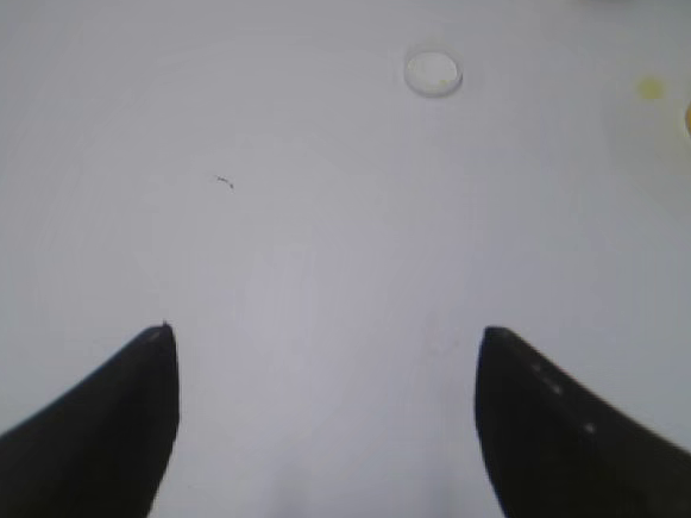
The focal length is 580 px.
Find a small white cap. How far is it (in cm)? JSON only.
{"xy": [432, 68], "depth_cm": 40.5}
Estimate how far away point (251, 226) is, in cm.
35.1
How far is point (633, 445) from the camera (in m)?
0.077
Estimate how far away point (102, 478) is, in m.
0.084
